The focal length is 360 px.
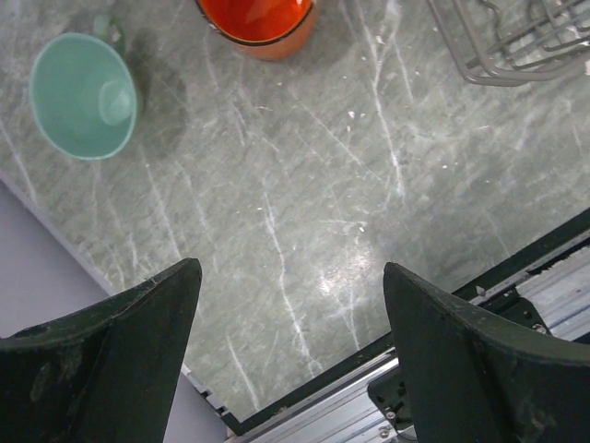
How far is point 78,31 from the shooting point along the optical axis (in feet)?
1.068

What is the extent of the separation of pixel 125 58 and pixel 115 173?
0.357 ft

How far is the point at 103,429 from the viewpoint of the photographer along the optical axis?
7.8 cm

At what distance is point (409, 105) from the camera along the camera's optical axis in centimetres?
33.0

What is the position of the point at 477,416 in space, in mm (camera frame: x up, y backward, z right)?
(-37, -68, 35)

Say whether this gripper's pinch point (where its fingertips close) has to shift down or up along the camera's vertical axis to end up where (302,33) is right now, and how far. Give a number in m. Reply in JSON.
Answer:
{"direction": "up", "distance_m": 0.166}

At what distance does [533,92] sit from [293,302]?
0.303 meters

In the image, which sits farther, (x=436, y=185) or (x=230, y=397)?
(x=230, y=397)

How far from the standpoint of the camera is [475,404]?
0.069 metres

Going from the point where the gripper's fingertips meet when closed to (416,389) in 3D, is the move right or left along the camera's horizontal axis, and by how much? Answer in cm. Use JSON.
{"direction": "right", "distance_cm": 3.3}

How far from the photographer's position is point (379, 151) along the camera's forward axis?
1.122 ft

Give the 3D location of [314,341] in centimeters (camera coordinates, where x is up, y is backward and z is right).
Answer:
(-13.1, -40.0, 2.3)

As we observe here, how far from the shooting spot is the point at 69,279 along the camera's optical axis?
0.393 m

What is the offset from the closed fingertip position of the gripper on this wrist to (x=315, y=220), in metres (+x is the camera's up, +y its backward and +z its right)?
(0.023, -0.213, 0.021)

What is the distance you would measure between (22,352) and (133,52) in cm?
34.1

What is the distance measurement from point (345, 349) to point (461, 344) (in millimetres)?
341

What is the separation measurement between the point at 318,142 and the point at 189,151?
12.5 cm

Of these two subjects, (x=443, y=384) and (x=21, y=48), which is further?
(x=21, y=48)

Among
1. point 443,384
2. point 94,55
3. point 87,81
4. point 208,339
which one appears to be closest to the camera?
point 443,384

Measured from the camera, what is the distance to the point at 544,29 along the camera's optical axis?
30.9cm

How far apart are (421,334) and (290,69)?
0.938ft

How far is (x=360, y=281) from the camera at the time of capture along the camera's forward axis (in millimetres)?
378

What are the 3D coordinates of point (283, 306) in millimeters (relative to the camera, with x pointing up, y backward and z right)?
(-89, -390, -11)

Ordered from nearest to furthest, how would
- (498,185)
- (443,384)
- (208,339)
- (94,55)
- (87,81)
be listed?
(443,384)
(94,55)
(87,81)
(498,185)
(208,339)

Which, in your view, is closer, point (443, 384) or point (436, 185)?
point (443, 384)

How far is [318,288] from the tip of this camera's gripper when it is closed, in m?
0.240

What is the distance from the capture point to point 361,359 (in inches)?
15.92
